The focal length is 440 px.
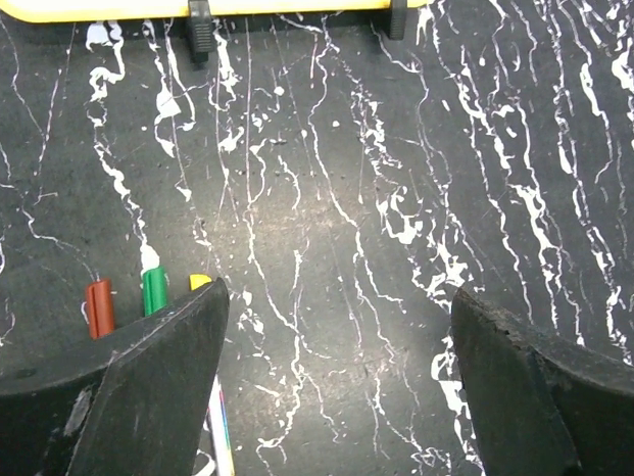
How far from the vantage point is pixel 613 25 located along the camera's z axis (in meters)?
0.430

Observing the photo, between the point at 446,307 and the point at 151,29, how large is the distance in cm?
29.9

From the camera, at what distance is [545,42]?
40.3 cm

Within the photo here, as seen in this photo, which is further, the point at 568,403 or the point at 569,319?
the point at 569,319

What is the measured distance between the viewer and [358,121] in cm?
34.5

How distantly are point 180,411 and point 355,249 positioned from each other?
0.778 feet

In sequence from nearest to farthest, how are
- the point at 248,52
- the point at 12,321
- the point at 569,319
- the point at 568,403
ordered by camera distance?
the point at 568,403
the point at 12,321
the point at 248,52
the point at 569,319

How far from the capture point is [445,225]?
35.8 cm

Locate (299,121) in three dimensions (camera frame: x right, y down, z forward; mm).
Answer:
(-12, -87, 332)

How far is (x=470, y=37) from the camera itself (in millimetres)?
380

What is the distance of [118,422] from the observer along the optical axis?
8.0cm

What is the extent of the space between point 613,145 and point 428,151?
210 millimetres

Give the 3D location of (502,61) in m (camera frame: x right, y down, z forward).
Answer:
(0.168, -0.159, 0.388)

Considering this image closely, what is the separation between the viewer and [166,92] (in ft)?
1.009

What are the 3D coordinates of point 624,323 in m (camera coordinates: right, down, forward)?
(0.294, 0.082, 0.402)

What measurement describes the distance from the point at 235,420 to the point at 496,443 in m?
0.234

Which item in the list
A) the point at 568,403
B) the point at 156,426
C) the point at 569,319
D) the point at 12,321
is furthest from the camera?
the point at 569,319

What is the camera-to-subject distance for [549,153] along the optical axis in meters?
0.394

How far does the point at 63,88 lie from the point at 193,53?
86 millimetres

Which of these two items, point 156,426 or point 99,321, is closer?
point 156,426

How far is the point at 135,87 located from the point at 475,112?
0.883ft

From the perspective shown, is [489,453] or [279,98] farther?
[279,98]

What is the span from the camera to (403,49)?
0.361 meters
